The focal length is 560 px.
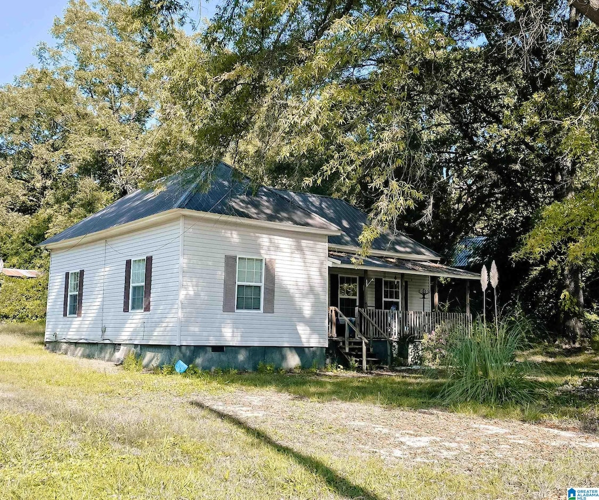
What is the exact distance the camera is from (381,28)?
8523mm

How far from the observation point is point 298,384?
450 inches

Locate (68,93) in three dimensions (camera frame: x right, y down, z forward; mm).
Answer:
(-12900, -8692, 31406)

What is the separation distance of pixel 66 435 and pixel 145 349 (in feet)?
28.4

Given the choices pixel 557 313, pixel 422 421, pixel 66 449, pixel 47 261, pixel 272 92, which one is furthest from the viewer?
pixel 47 261

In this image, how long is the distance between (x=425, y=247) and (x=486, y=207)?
154 inches

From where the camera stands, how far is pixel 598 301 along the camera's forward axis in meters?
23.5

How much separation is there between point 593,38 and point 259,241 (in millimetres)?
9285

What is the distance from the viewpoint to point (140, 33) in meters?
10.8

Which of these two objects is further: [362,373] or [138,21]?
[362,373]

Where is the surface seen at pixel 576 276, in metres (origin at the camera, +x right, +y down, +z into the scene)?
(9.90, 0.95, 20.14)

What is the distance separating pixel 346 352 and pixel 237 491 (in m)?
12.3

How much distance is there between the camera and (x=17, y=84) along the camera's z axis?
1345 inches

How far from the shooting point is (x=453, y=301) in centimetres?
2539

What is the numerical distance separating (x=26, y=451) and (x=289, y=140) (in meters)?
6.17

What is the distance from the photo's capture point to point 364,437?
637 cm

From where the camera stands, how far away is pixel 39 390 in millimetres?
9039

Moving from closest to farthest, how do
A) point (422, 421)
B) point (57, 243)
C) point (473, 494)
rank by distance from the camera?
1. point (473, 494)
2. point (422, 421)
3. point (57, 243)

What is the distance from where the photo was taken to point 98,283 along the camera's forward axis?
650 inches

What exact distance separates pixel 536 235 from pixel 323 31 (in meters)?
5.08

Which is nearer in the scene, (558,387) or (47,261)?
(558,387)

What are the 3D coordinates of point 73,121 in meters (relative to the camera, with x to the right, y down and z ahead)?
(-12.71, -7.22, 31.66)

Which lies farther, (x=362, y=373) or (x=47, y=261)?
(x=47, y=261)
